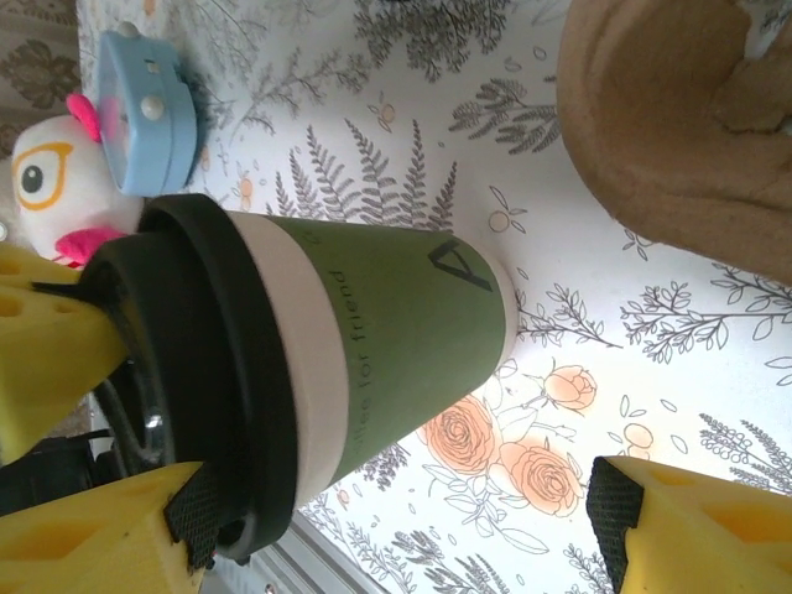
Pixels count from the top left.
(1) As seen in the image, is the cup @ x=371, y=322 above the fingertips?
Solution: Yes.
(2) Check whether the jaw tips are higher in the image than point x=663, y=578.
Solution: Yes.
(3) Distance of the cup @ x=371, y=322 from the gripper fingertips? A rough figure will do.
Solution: 4cm.
